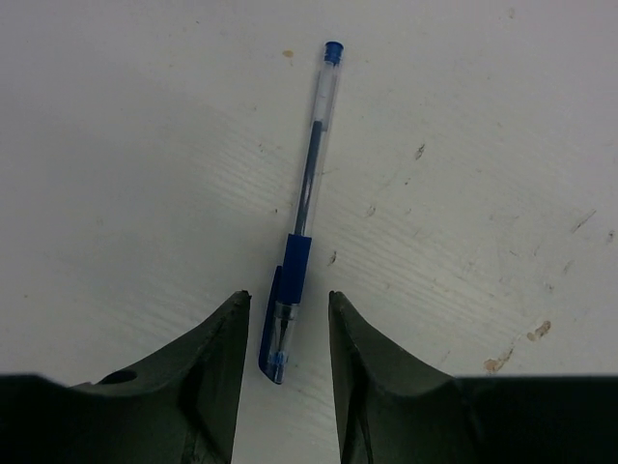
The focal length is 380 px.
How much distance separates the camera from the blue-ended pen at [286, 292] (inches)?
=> 6.3
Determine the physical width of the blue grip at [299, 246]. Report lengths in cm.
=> 1.0
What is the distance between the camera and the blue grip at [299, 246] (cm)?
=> 16.1
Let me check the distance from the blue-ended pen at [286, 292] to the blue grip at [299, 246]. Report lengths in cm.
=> 2.0
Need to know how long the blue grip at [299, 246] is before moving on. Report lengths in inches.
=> 1.1
